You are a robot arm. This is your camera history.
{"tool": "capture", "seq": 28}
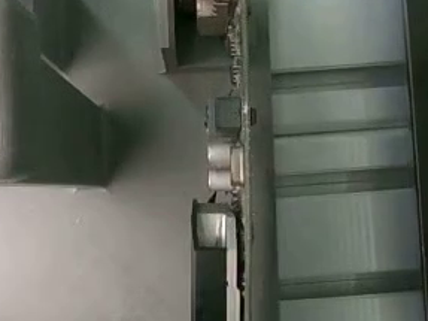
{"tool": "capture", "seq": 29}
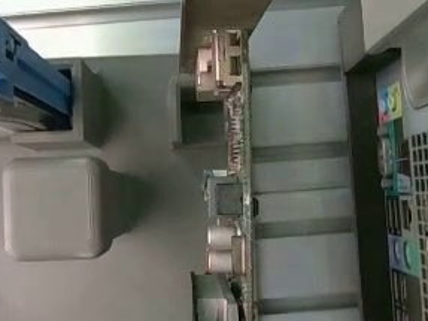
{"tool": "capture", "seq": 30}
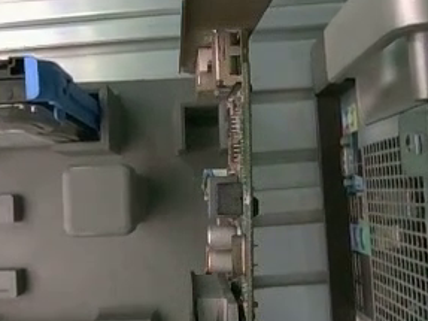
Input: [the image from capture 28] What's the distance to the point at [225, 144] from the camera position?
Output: 0.147 m.
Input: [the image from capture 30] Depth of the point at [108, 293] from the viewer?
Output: 0.374 m.
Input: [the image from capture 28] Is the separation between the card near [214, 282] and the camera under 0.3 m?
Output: Yes.
